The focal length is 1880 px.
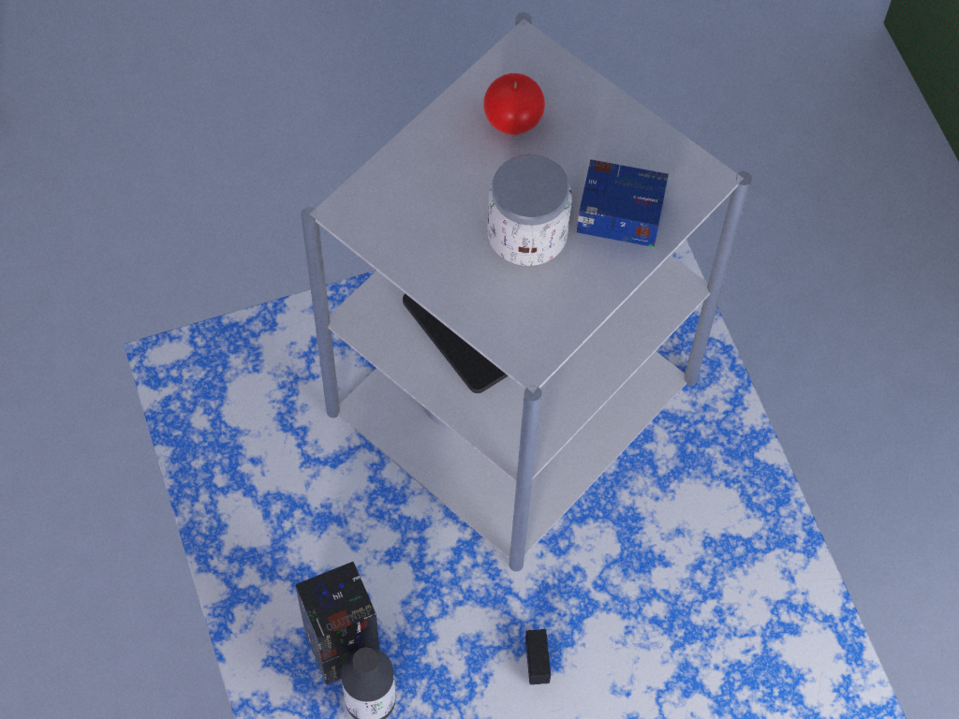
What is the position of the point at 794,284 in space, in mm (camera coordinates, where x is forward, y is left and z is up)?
(3291, -550, 132)

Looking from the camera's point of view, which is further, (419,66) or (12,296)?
(419,66)

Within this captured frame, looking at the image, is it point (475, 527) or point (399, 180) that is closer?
point (399, 180)

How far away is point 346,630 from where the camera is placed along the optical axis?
216.9 cm

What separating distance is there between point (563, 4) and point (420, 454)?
1383 mm

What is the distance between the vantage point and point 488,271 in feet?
6.58

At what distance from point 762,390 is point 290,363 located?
100.4 cm

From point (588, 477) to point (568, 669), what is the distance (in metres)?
0.26

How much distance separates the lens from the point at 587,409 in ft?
7.24

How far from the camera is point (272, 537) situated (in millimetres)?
2398

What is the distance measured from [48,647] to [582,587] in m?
1.02

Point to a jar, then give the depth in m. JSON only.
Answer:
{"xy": [529, 210], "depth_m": 1.927}

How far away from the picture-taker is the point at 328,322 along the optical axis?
2.25 meters

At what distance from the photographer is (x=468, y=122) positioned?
2090mm

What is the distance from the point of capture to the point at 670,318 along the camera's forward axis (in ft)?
7.43

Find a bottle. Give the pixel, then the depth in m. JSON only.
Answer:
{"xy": [368, 683], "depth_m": 2.183}

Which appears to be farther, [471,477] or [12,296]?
[12,296]

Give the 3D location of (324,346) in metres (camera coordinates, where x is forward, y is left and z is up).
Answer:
(2.293, 0.189, 0.015)

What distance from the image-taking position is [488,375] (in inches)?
87.23
